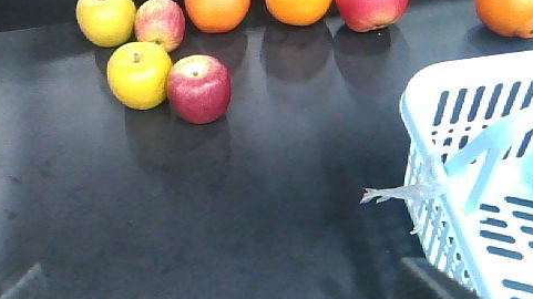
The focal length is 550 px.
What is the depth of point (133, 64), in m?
0.64
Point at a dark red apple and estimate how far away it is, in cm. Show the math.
Position in the image: (197, 79)
Endpoints: (199, 54), (199, 123)
Size in the image = 123 - 54 = 69 px
True size: about 7.8 cm
Distance from the camera = focal length * true size / size in the image = 550 * 7.8 / 69 = 62.2 cm
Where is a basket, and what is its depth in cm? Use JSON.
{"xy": [511, 192], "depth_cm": 55.4}
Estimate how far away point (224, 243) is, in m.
0.55
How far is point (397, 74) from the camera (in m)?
0.68
